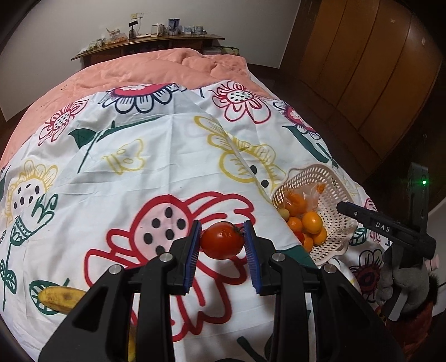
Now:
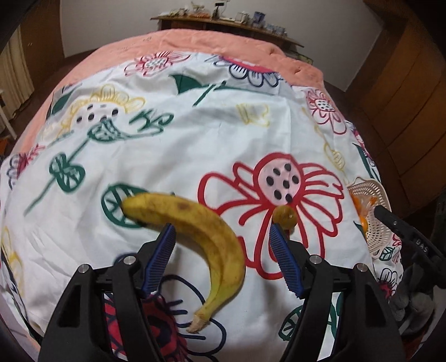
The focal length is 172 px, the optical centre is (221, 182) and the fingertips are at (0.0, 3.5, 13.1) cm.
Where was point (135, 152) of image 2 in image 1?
[36, 249]
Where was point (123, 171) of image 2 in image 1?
[32, 271]
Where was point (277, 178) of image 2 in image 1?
[157, 230]
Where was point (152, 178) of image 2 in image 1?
[51, 271]
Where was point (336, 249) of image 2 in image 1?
[245, 298]
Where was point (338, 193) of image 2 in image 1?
[245, 220]
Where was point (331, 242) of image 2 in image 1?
[238, 291]
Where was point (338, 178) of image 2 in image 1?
[245, 196]
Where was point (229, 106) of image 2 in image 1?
[100, 163]
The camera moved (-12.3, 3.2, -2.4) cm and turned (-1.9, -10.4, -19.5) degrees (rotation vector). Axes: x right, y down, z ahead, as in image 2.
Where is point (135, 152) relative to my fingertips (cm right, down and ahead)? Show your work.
Same point in image 1: (36, 249)
Lens distortion: too large to triangulate
Depth ≈ 16.0 cm
Right of the camera ≈ -8.9 cm
Down from the camera ≈ -3.2 cm
Offset = (right, down, depth) - fingertips = (-8.9, -3.2, 16.0) - (0.0, 3.5, 13.1) = (-8.9, -6.7, 2.9) cm
Is that point where the fingertips would close? no
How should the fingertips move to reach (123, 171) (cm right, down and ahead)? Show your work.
Same point in image 1: (32, 271)
Lens distortion: too large to triangulate
Depth ≈ 14.3 cm
Right of the camera ≈ -9.3 cm
Down from the camera ≈ -1.1 cm
Offset = (right, down, depth) - fingertips = (-9.3, -1.1, 14.3) - (0.0, 3.5, 13.1) = (-9.3, -4.6, 1.2) cm
Is that point where the fingertips would close? no
